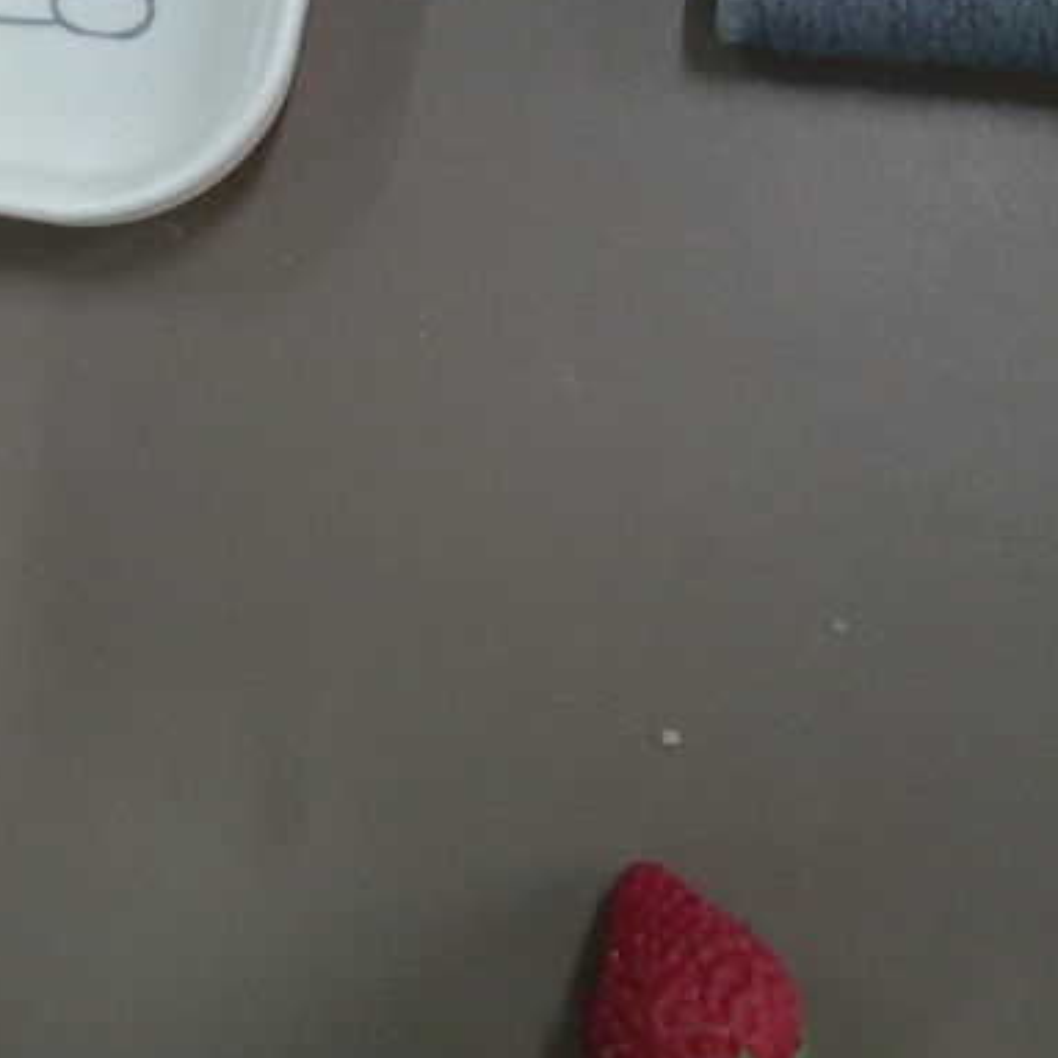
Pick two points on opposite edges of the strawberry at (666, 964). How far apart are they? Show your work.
Real span: about 2.4 cm
Endpoints: (603, 964), (780, 964)
Span in pixels = 780 - 603 = 177 px
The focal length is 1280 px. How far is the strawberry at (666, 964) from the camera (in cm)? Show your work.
Depth = focal length * real span / span in pixels = 1280 * 2.4 / 177 = 17.4 cm
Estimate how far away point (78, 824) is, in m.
0.202
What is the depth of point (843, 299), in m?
0.210
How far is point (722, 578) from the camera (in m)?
0.203
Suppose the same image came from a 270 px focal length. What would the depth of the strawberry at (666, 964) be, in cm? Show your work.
Depth = focal length * real span / span in pixels = 270 * 2.4 / 177 = 3.7 cm
